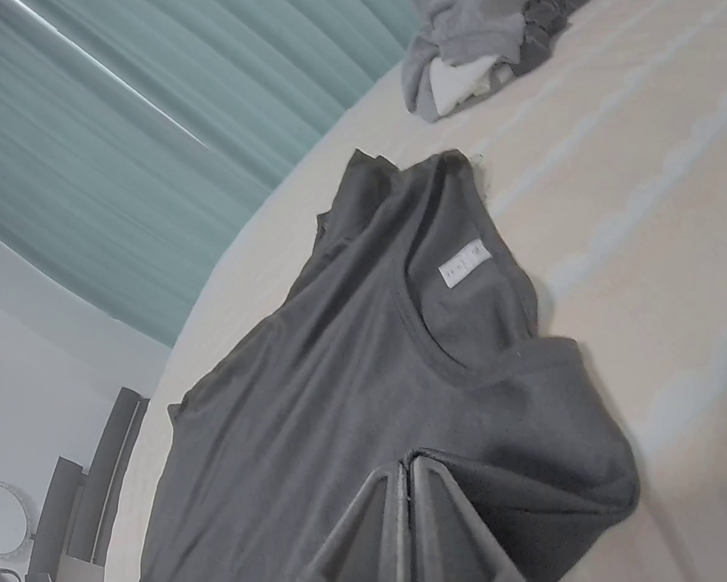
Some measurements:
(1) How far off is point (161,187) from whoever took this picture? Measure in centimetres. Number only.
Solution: 160.4
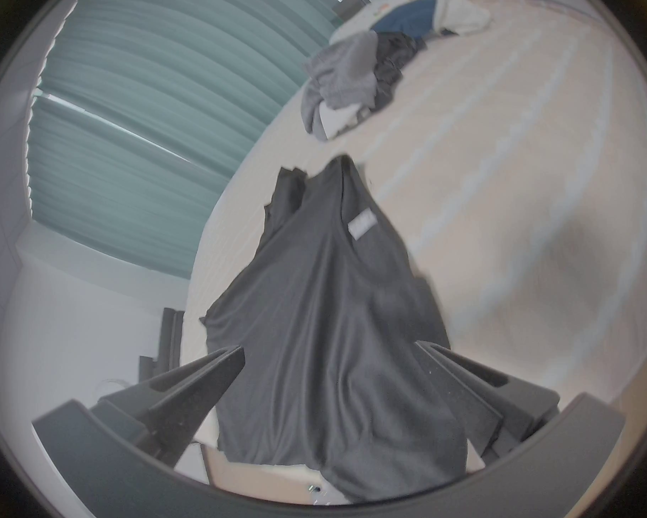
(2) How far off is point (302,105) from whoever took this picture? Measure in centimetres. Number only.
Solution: 34.7
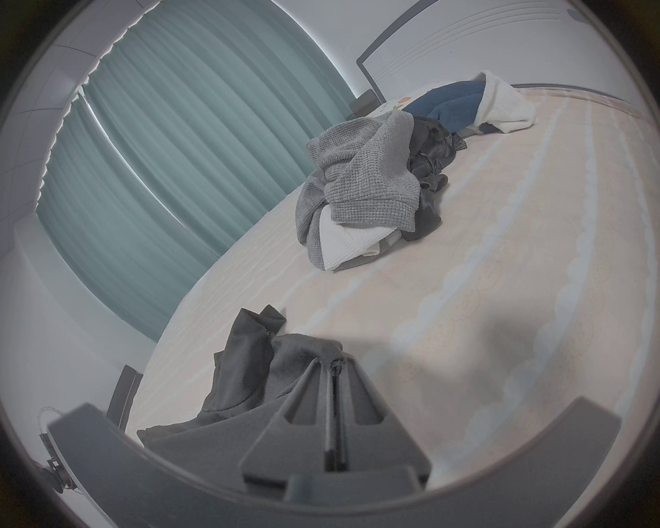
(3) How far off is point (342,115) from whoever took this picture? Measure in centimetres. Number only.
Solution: 116.5
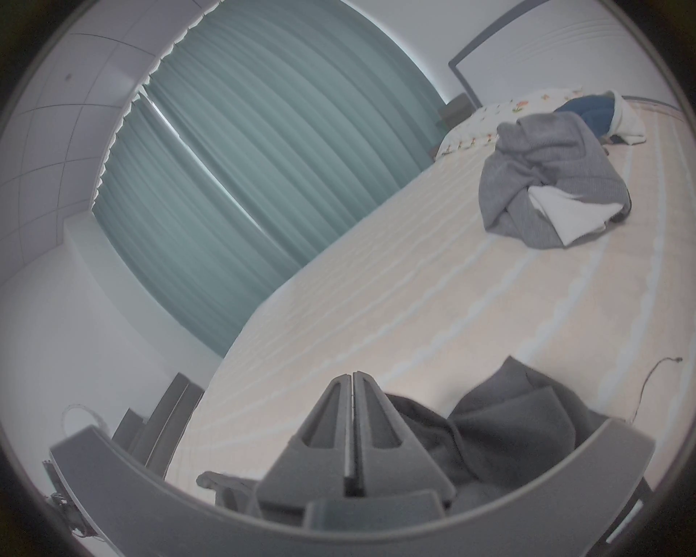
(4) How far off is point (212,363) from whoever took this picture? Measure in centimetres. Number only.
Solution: 186.9
